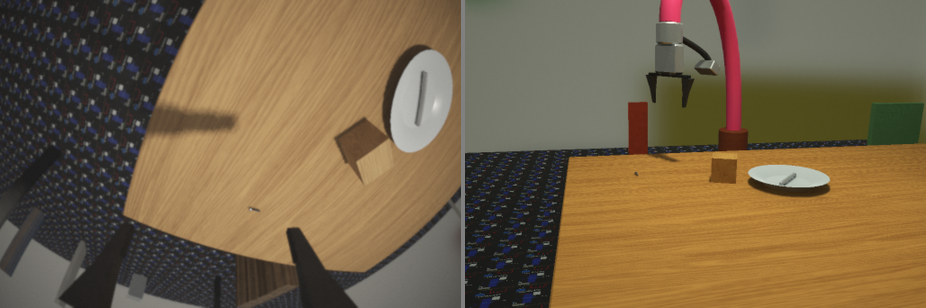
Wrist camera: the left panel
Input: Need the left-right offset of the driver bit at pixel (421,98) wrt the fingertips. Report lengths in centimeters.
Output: Roughly 27.2 cm to the right.
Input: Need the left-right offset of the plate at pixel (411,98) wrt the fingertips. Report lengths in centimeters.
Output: Roughly 25.3 cm to the right.
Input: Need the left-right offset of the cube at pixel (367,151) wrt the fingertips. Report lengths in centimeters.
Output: Roughly 16.0 cm to the right.
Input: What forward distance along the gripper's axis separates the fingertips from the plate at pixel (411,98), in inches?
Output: Something like 4.7 in.
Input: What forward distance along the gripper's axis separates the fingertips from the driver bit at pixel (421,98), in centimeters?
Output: 11.4 cm in the pointing direction.
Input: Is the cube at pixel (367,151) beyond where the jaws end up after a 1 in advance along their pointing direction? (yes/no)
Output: Yes.
